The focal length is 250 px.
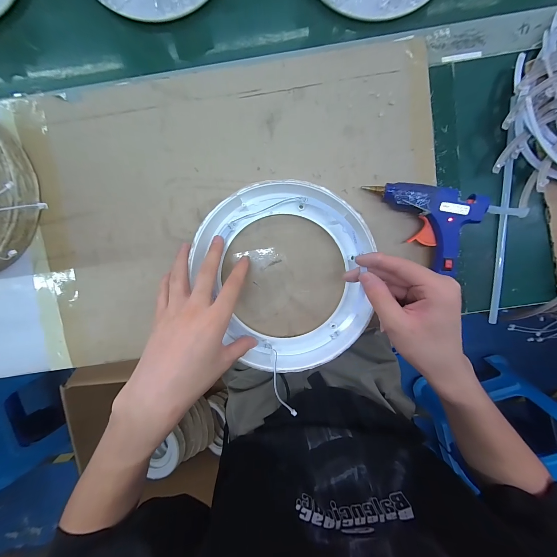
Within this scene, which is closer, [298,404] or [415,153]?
[415,153]

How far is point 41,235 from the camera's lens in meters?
0.31

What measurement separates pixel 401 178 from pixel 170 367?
0.32 metres

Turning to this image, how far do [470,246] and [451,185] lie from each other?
79 mm

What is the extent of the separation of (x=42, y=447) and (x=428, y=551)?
1.17 meters

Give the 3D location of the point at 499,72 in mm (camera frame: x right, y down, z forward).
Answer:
(254, -237, 283)

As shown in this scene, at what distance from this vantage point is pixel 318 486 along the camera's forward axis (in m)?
0.35

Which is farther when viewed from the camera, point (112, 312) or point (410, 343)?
point (112, 312)

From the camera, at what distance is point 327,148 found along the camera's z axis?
0.30 metres

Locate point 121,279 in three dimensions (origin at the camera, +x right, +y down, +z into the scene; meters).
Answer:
(-0.203, 0.002, 0.319)

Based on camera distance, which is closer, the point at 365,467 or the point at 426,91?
the point at 426,91

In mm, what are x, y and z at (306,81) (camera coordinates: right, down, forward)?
(32, -230, 286)

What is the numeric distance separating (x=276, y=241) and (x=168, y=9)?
0.29 m

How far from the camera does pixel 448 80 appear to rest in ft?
0.94

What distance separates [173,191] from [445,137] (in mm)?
335

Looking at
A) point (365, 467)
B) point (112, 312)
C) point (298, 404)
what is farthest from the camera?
point (298, 404)

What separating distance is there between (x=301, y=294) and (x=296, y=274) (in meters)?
0.03

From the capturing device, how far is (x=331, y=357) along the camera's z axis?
0.29 metres

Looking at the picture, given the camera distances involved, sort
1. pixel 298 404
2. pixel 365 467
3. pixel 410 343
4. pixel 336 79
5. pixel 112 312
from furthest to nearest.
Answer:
1. pixel 298 404
2. pixel 365 467
3. pixel 112 312
4. pixel 336 79
5. pixel 410 343

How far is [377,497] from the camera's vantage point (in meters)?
0.33

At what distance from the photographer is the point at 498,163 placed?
28.1 centimetres

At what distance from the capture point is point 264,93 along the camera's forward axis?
29.0cm

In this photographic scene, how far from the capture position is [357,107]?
0.29 meters
